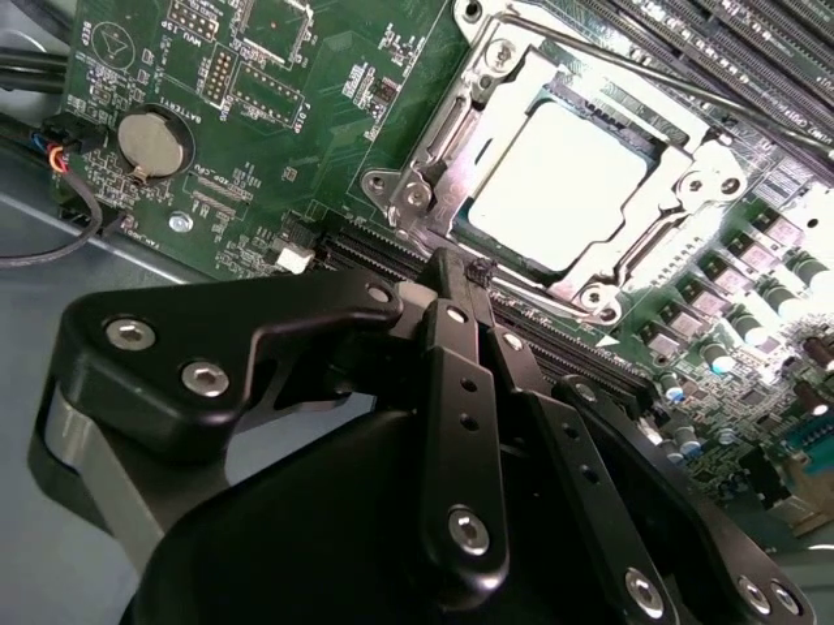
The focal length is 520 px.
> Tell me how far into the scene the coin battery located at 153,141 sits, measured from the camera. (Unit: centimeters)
about 15.6cm
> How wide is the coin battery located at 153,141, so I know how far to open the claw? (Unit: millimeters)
about 23mm
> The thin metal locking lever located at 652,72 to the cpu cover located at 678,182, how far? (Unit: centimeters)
about 3.3cm
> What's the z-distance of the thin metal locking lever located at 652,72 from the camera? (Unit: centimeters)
about 14.0cm
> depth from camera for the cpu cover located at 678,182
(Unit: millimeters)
about 152mm
